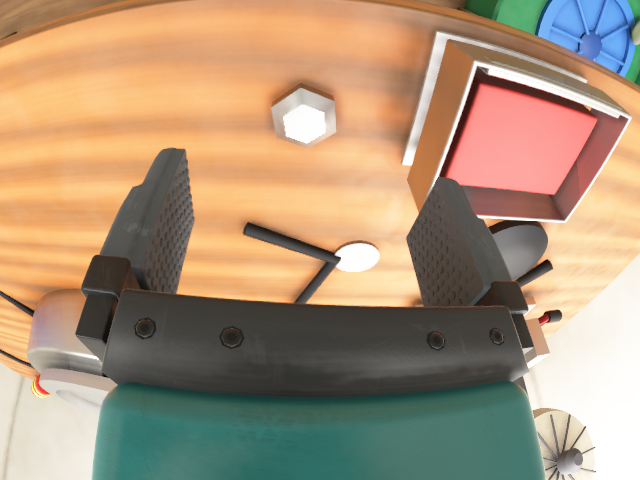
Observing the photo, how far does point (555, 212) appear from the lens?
0.691 ft

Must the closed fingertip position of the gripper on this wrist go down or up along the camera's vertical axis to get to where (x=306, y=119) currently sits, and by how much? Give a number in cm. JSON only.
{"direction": "up", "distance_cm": 5.5}

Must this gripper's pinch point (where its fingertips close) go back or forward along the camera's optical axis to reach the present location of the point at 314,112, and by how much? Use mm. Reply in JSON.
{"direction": "forward", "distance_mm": 55}

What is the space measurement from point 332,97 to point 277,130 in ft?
0.13

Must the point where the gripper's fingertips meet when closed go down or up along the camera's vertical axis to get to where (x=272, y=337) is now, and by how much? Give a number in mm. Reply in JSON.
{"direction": "down", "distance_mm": 36}

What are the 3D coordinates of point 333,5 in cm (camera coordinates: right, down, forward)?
(0.7, -12.6, 14.8)

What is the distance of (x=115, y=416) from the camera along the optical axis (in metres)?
0.04

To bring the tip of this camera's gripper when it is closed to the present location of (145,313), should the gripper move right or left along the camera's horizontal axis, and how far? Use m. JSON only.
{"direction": "left", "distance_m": 0.032}

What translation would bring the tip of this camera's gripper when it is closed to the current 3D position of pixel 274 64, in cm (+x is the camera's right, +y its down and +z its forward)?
(-2.3, -8.5, 4.3)

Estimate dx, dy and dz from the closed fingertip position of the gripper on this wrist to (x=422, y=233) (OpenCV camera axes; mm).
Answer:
(47, 14, 5)

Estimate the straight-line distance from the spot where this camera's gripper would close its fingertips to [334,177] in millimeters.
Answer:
116

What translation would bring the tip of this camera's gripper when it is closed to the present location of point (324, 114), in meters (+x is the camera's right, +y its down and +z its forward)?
(0.006, -0.057, 0.057)

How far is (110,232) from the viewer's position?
79 mm

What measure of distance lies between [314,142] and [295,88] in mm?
37

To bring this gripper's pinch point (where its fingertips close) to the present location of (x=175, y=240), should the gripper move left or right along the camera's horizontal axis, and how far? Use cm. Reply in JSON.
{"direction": "left", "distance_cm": 4.6}

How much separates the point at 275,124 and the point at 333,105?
0.04 m

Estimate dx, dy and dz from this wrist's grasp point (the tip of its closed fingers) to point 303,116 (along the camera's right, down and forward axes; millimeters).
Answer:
(-6, -56, 57)

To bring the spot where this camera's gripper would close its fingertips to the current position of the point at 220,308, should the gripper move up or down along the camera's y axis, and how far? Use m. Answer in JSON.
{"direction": "down", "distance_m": 0.031}

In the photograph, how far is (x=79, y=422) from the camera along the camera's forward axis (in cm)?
176.0

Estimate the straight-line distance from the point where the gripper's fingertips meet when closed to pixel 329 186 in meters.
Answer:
0.12
